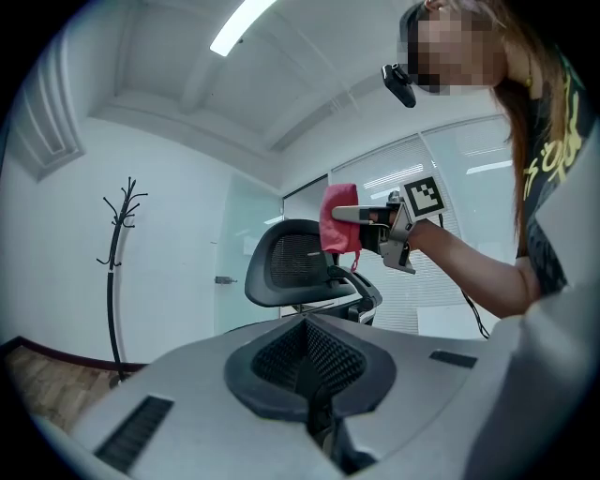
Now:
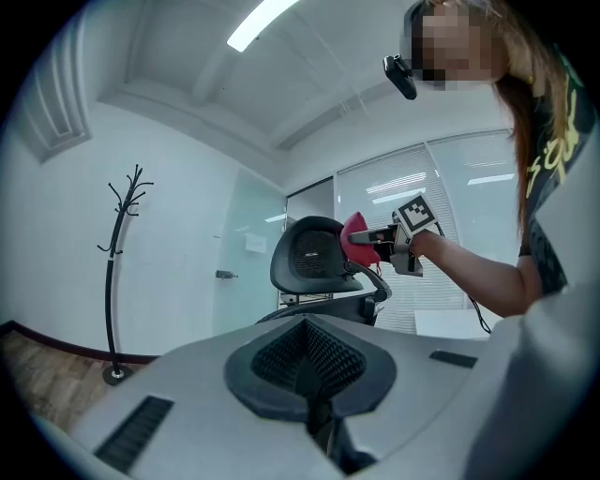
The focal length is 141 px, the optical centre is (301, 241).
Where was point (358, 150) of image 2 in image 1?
[351, 146]
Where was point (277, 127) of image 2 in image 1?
[269, 128]
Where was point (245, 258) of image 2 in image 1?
[243, 262]
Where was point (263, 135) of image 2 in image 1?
[256, 137]
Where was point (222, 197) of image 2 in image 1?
[217, 202]
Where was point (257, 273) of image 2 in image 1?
hidden
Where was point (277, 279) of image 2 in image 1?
[251, 291]
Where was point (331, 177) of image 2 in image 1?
[326, 175]
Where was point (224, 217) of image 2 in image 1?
[220, 223]
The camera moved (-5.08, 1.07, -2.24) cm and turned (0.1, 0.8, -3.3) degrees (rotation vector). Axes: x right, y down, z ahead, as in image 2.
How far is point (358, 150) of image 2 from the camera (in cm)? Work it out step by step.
Match in image 1: (351, 146)
Lens distortion: too large to triangulate
Estimated depth ≈ 156.2 cm
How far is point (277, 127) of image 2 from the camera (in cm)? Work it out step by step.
Match in image 1: (269, 128)
Lens distortion: too large to triangulate
Estimated depth ≈ 211.4 cm
